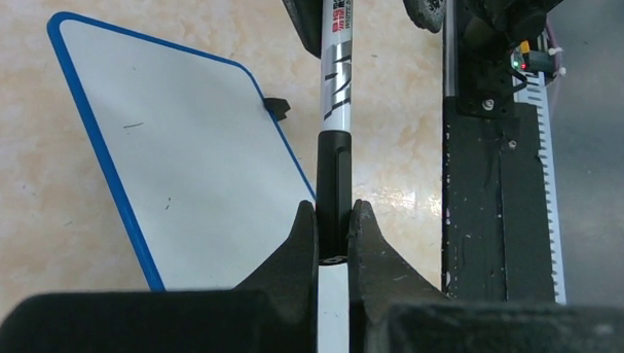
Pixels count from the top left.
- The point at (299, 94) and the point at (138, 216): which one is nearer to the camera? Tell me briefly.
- The point at (138, 216) is the nearer one.
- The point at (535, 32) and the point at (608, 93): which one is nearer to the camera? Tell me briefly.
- The point at (535, 32) is the nearer one.
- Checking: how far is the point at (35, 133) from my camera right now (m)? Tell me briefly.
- Roughly 0.447 m from the viewpoint.
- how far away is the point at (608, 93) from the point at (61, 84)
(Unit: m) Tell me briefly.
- approx 0.639 m
